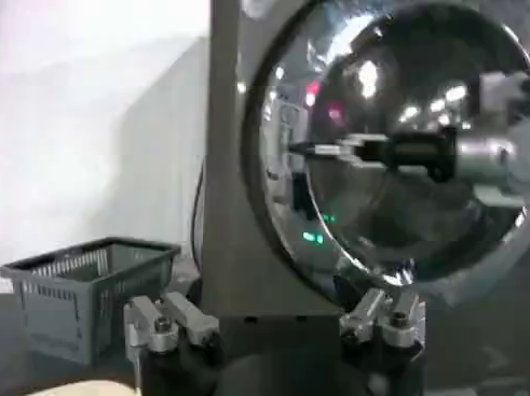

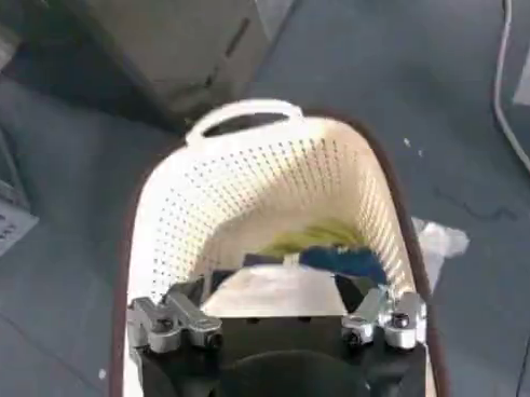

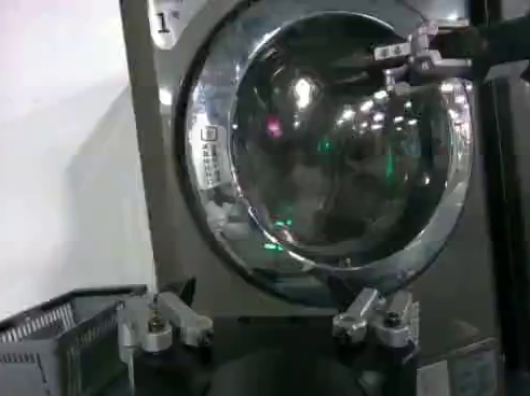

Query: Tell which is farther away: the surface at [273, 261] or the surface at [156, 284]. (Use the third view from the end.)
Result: the surface at [156, 284]
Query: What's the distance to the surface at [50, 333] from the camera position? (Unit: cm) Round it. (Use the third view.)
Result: 106 centimeters
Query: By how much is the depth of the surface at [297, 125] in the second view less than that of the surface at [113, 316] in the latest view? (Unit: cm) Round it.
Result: 59 centimeters
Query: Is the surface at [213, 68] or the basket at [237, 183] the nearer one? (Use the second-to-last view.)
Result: the basket at [237, 183]
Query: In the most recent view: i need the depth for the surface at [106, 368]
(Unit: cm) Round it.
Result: 102 centimeters
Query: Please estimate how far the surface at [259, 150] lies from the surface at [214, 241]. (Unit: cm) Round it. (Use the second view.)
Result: 19 centimeters
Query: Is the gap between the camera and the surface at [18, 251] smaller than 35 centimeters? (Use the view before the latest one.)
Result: nope
